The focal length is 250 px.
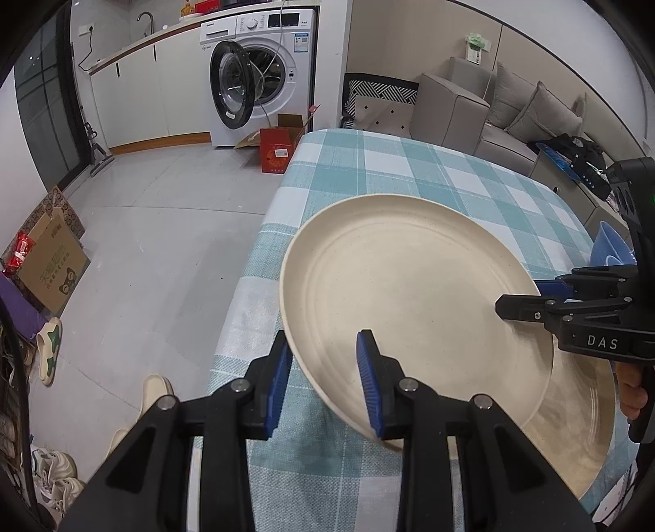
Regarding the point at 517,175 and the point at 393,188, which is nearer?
the point at 393,188

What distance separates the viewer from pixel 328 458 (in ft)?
0.437

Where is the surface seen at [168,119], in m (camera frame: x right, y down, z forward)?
(-1.082, -1.048, 1.237)

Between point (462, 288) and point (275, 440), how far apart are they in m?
0.173

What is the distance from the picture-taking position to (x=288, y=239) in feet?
0.830

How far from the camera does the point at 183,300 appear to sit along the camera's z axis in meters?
0.717

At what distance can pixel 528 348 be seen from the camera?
0.130 meters

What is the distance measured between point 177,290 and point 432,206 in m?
0.809

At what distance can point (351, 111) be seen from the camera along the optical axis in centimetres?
156.0

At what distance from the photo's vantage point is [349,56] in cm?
124.3

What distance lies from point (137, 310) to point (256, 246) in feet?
2.376

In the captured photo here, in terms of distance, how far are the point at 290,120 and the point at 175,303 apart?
104.0 centimetres

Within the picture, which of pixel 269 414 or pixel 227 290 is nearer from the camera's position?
pixel 269 414

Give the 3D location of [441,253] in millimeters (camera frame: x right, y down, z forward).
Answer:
(93, -14, 185)

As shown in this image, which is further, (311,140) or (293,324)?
(311,140)

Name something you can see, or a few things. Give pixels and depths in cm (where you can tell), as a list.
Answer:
- large cream plate (409, 303): 15.9 cm
- table (392, 172): 35.8 cm
- washing machine (257, 73)

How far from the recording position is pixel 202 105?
3.865 ft

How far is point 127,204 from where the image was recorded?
1006 millimetres
